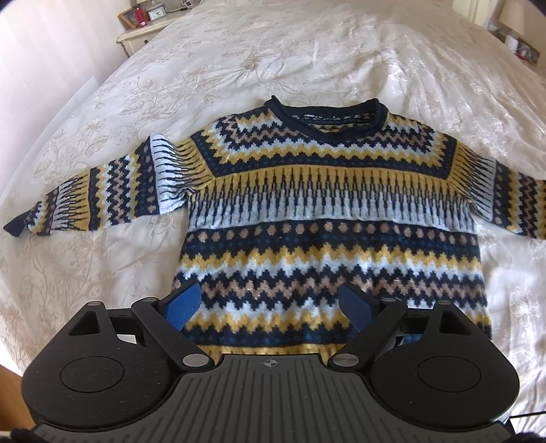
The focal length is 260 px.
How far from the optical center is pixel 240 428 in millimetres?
39

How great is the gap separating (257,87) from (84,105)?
0.477 meters

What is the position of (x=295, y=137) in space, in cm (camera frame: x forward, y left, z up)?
(35.6, -3.8, 13.3)

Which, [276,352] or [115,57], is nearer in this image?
[276,352]

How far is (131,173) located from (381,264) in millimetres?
376

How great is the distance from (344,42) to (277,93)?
13.28 inches

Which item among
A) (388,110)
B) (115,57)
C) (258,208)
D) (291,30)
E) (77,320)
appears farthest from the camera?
(115,57)

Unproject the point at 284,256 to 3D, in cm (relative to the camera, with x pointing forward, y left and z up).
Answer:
(27.6, -1.7, -3.1)

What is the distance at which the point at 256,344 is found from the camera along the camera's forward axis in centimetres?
23.5

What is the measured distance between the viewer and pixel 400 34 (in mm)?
572

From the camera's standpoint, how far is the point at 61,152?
39.3cm

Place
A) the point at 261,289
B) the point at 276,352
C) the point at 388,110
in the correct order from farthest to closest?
the point at 388,110
the point at 261,289
the point at 276,352

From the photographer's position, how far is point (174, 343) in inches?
2.66

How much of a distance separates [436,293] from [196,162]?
369mm

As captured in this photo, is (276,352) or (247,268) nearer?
(276,352)

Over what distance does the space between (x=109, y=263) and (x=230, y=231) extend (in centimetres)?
18.0

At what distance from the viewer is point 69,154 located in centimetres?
39.0

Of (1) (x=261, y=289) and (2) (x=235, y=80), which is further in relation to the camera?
(2) (x=235, y=80)

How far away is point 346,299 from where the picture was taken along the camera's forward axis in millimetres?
128

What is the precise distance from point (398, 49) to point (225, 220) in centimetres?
67.8

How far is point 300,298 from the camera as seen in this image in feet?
0.838

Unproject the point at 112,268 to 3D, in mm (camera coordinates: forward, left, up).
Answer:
(292, 213, -55)

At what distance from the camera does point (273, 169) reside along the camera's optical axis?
33.7 cm
